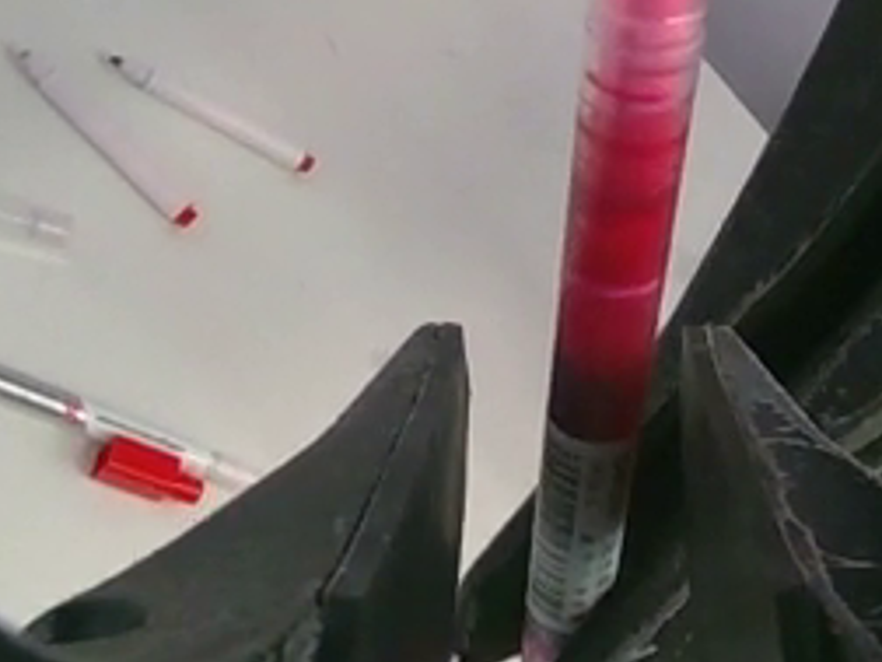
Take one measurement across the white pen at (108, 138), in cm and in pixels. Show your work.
Physical size ≈ 8.6 cm
Endpoints: (21, 51), (192, 222)
Size in the image = √((192 - 21)² + (222 - 51)²) = 242 px
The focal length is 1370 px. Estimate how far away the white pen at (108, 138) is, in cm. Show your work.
Depth = focal length × physical size / size in the image = 1370 × 8.6 / 242 = 48.7 cm
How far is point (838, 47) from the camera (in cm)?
17.4
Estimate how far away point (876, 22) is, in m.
0.172
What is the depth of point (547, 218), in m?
0.630
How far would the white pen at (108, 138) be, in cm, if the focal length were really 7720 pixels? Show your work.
Depth = focal length × physical size / size in the image = 7720 × 8.6 / 242 = 274.3 cm
